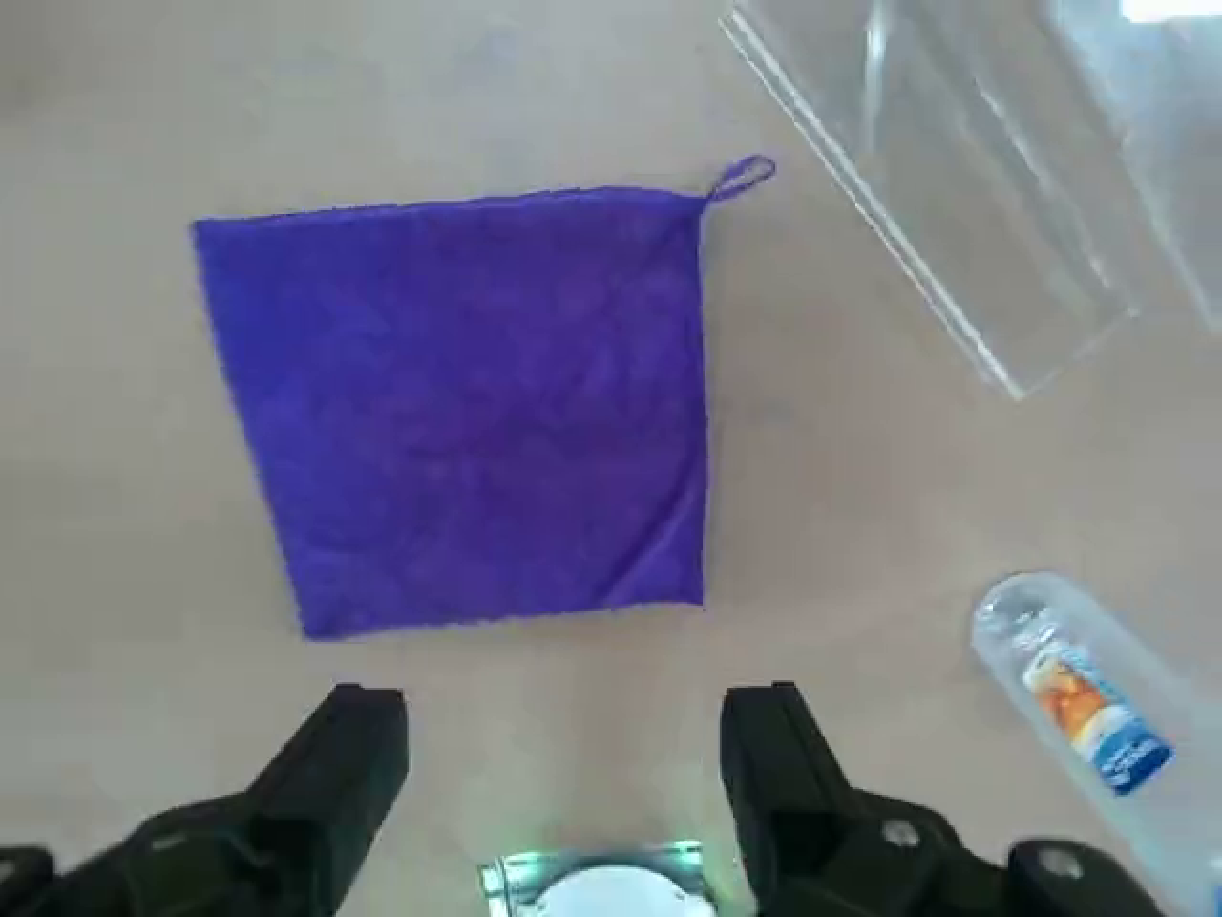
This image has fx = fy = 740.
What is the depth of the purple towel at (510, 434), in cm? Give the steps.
Actual size ≈ 28.2 cm
Edge pixels: (484, 199), (531, 613)
Apparent size = √((531 - 484)² + (613 - 199)²) = 417 px
Distance = focal length · actual size / apparent size = 740 · 28.2 / 417 = 50.0 cm
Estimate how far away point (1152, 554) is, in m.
0.54
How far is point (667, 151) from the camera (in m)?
0.41
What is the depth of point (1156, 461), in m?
0.51
